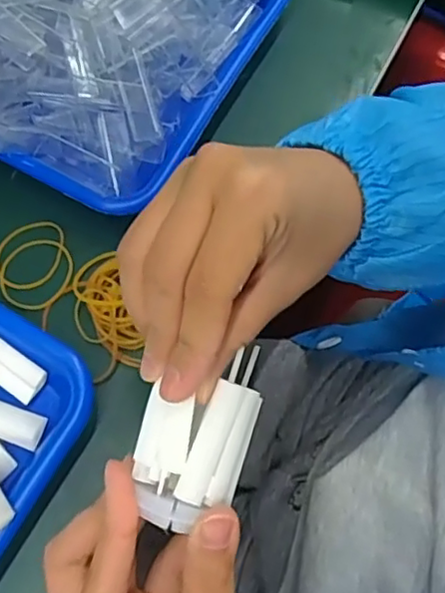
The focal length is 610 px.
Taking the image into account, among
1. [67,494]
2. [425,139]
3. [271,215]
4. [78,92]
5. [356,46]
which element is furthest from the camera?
[356,46]

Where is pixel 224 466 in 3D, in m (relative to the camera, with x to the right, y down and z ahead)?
(0.000, 0.063, 0.239)

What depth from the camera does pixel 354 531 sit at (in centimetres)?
38.1

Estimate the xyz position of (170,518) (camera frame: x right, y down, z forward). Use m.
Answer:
(-0.020, 0.079, 0.227)

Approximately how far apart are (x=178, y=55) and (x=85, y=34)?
0.066 meters

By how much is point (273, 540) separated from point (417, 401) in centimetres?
14.7

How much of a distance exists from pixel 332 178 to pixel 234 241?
0.058 meters

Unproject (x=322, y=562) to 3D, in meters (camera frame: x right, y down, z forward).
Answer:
(0.056, 0.153, 0.386)

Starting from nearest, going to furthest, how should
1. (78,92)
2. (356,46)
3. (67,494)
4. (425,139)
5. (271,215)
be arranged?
(271,215)
(425,139)
(67,494)
(78,92)
(356,46)

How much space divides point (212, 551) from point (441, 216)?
0.520 ft

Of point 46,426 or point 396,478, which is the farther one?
point 396,478

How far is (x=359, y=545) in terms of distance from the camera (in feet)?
1.243

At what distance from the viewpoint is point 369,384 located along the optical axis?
48.3 centimetres

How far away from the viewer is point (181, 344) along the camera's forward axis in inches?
8.84

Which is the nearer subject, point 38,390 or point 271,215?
point 271,215

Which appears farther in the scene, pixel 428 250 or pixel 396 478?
pixel 396 478

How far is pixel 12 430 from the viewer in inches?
12.44

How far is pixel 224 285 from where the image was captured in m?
0.218

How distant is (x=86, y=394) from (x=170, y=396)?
0.326 feet

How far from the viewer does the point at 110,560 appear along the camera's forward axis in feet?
0.738

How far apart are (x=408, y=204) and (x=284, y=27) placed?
0.853 feet

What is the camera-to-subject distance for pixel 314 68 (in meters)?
0.444

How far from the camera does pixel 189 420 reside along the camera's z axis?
0.237 m
